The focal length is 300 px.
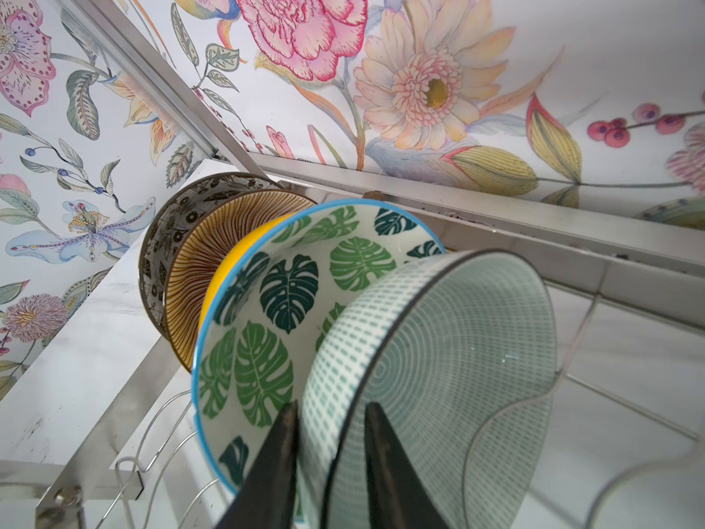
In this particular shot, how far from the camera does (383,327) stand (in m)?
0.07

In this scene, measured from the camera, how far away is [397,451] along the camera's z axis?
0.07 m

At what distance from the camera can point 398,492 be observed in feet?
0.21

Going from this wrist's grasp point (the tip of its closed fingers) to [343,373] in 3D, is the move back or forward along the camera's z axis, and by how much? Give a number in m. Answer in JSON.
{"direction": "back", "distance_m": 0.025}

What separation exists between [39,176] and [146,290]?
536 mm

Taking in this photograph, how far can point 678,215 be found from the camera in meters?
0.19

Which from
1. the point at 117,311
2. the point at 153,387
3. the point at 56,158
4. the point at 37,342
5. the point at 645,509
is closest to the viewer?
the point at 645,509

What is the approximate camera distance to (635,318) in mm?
158

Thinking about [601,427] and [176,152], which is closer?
[601,427]

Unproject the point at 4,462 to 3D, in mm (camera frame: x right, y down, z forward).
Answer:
(-229, 122, 180)

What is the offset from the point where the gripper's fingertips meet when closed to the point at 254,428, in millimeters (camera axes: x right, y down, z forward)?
(-34, 16, 25)

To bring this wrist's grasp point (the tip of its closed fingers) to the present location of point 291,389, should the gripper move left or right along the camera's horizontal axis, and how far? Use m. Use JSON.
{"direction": "left", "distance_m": 0.023}

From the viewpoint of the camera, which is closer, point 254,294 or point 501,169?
point 254,294

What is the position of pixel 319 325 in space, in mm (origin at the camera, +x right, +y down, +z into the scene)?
(-19, 31, 161)

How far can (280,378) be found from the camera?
0.14 meters

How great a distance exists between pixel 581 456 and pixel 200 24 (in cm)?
46.8

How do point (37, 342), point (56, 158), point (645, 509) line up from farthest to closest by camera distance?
point (37, 342)
point (56, 158)
point (645, 509)

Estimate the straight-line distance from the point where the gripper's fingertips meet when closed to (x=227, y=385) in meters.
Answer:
0.04

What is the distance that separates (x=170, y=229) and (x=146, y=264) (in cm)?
2.3

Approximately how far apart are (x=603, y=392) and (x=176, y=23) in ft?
1.67

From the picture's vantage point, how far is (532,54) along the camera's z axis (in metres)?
0.17

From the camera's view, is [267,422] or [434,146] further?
[434,146]

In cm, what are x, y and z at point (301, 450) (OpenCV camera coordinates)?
(-1.4, 4.4, 7.7)

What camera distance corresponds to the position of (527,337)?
126 mm

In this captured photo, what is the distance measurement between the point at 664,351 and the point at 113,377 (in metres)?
0.49

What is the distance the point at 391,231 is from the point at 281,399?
90 millimetres

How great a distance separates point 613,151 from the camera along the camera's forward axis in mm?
185
